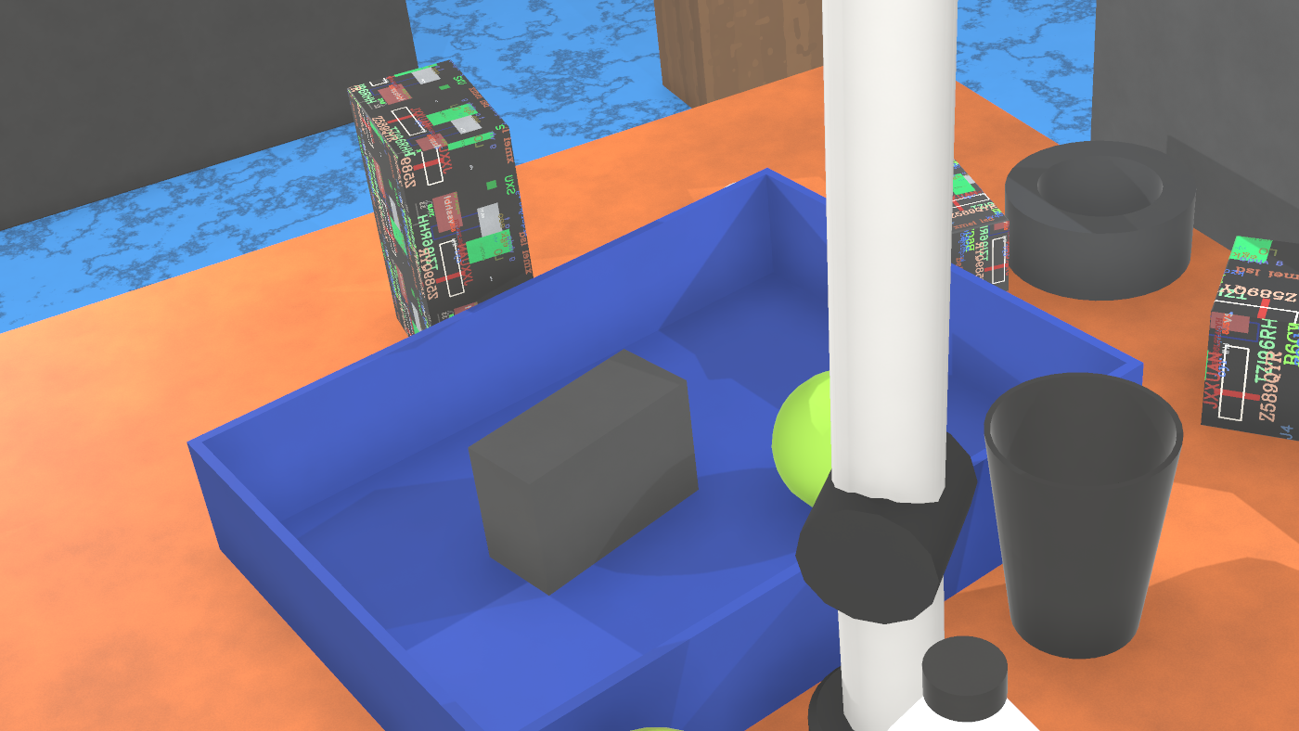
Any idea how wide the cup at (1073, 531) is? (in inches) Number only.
3.0

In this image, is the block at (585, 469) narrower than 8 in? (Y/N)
Y

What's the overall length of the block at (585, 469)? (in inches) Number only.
5.0

